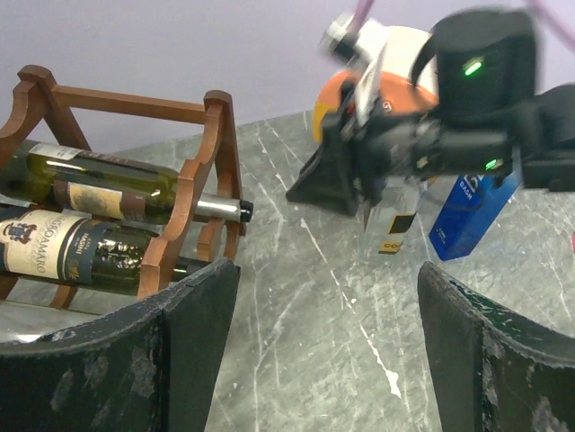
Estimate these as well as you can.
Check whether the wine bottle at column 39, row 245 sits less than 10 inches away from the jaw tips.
no

